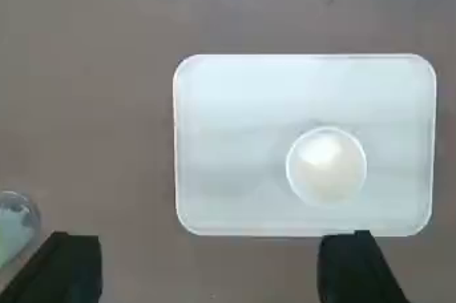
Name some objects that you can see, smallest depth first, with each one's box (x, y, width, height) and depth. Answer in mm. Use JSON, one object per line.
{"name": "small white cup", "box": [286, 126, 81, 80], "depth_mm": 610}
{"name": "white rectangular tray", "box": [173, 54, 263, 183], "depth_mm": 610}

